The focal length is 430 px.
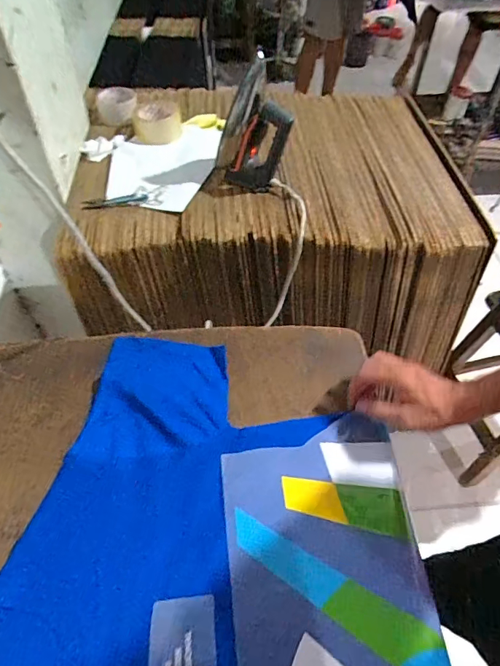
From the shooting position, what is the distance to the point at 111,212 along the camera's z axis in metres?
0.77

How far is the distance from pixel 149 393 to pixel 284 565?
0.886ft

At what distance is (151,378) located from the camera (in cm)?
59.9

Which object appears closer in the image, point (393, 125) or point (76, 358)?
point (76, 358)

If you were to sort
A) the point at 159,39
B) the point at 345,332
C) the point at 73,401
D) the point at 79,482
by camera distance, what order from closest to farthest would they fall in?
the point at 79,482
the point at 73,401
the point at 345,332
the point at 159,39

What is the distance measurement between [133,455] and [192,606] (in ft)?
0.59

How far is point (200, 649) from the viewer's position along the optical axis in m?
0.42

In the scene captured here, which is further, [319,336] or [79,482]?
[319,336]

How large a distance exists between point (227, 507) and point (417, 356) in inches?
27.63

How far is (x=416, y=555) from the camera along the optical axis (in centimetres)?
46.3

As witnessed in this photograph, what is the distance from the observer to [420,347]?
3.337ft

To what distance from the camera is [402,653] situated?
413mm

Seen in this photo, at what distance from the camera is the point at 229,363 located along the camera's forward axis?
2.024 feet

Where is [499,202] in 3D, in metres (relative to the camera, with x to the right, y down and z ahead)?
(1.216, -0.637, 2.089)

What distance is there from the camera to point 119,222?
0.75 meters

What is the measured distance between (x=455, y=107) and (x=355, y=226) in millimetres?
2000

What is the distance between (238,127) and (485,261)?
545 mm

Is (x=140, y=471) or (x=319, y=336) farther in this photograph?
(x=319, y=336)

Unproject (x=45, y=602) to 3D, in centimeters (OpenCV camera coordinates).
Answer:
(-21.2, 27.9, 44.4)

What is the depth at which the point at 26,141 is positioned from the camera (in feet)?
2.26

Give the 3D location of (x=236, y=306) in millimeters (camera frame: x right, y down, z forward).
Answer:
(-28, -55, 892)

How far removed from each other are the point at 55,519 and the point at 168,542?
5.43 inches

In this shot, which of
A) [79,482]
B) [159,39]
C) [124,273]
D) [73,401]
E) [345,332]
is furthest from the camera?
[159,39]
